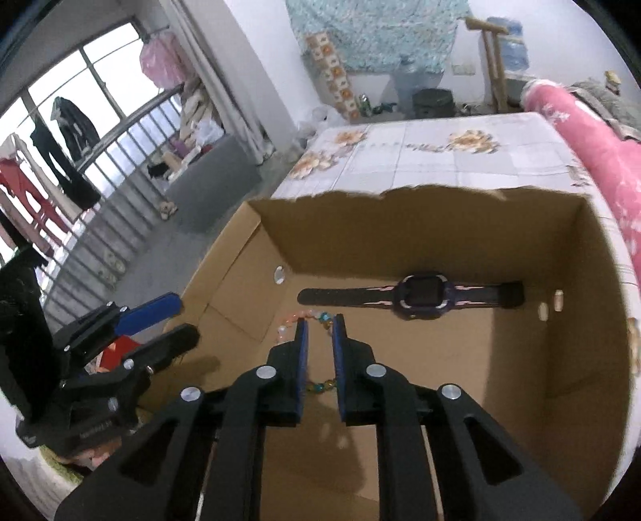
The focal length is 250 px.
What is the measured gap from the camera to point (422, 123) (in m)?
0.447

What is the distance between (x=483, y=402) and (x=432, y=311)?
93 mm

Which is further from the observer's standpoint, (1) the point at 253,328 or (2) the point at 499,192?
(1) the point at 253,328

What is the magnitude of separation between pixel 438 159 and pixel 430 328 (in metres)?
0.288

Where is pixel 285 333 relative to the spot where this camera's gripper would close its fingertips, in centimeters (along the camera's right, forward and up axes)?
(-3.6, 12.4, -3.6)

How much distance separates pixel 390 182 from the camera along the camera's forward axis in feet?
1.144

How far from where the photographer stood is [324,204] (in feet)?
0.643

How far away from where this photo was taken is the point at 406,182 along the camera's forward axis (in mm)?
334

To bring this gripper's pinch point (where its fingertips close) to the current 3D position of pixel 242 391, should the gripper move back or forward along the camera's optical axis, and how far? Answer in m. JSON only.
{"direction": "back", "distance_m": 0.062}

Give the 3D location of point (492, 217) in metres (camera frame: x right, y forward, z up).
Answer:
(0.123, 0.140, 0.033)

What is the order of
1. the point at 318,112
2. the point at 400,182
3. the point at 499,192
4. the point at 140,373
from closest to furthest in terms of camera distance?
the point at 140,373, the point at 499,192, the point at 400,182, the point at 318,112

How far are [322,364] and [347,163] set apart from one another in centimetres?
35.4

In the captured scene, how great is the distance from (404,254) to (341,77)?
185.4 centimetres

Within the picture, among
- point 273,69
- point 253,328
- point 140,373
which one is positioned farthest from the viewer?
point 273,69

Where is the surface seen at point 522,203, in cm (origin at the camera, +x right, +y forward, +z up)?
(13.7, 11.9, 4.1)

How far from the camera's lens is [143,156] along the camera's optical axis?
1.779 meters

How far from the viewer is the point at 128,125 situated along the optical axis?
4.996 feet

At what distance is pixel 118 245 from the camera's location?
1745 millimetres

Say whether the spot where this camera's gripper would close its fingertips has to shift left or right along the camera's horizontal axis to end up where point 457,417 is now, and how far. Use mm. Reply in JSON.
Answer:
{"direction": "right", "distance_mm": 38}

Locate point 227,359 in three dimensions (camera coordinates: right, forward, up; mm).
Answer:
(-88, 216, -91)

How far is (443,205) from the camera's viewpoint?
152 mm

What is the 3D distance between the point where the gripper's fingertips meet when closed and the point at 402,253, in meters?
0.117

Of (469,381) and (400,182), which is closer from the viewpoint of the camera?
(469,381)

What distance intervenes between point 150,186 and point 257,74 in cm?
150.2

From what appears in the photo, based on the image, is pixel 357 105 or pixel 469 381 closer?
pixel 469 381

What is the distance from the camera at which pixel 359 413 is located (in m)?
0.064

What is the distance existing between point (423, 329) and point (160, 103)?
2850mm
